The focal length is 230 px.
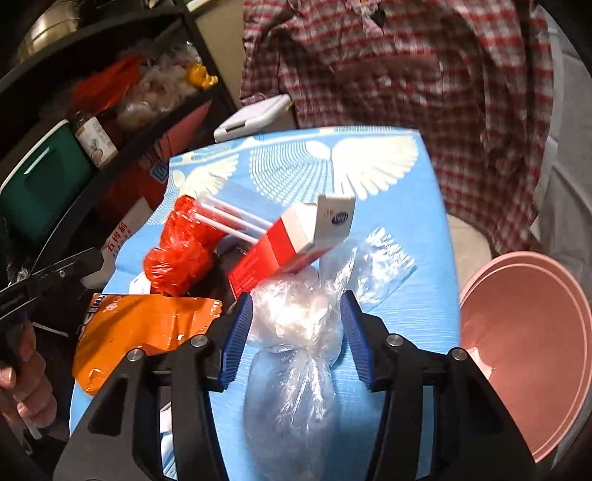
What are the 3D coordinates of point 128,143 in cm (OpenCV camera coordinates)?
(-40.8, -24.2, 40.2)

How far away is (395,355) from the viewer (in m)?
0.07

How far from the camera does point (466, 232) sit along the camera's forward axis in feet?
1.65

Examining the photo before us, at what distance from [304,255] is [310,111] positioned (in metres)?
0.66

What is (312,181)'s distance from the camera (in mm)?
292

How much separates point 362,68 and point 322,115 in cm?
22.9

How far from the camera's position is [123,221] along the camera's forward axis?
1.388 feet

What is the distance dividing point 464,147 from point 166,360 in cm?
62.3

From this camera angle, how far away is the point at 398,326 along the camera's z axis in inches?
5.44

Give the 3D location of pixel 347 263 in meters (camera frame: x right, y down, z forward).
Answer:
(0.034, 0.013, 0.149)

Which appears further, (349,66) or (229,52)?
(229,52)

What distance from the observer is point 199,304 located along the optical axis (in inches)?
6.32

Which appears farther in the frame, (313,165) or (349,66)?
(349,66)

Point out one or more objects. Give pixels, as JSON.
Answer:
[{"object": "white bag", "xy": [128, 237]}]

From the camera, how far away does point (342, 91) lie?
1.821 ft

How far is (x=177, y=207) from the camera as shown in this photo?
0.692 ft

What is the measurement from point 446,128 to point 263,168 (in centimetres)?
44.0

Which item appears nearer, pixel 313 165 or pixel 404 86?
pixel 313 165
